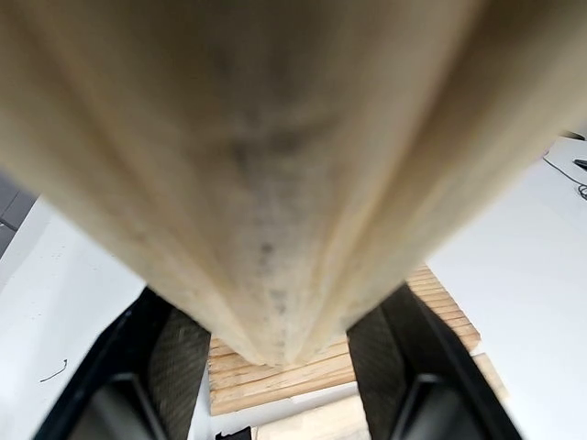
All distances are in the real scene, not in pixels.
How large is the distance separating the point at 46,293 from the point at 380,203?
0.903 feet

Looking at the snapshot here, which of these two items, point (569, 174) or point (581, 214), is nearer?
point (581, 214)

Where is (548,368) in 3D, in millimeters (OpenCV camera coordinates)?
(232, 118, 244)

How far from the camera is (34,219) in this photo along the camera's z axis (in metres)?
0.267

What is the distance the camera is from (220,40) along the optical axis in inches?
1.72

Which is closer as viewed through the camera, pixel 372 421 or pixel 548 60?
pixel 548 60

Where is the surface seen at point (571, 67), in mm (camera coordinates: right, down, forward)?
(43, -26, 41)

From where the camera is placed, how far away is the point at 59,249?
0.821 feet

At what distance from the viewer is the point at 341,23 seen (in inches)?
1.70

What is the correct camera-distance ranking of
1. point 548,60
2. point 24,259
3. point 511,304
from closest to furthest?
point 548,60 → point 24,259 → point 511,304

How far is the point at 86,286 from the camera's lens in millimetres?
231

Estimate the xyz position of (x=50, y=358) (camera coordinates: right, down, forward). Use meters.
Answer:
(-0.163, 0.085, 0.191)

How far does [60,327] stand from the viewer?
206 mm

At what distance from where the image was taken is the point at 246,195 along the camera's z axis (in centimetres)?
4.6

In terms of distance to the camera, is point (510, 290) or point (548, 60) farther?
point (510, 290)

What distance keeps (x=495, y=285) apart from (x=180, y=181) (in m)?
0.363

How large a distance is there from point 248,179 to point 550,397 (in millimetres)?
321

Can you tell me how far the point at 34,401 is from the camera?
0.565 ft

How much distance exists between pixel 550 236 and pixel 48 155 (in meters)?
0.530

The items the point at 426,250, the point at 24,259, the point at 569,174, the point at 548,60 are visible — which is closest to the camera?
the point at 548,60

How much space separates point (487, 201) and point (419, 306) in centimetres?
3.0

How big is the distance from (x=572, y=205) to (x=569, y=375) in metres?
0.356

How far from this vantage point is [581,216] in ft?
1.437
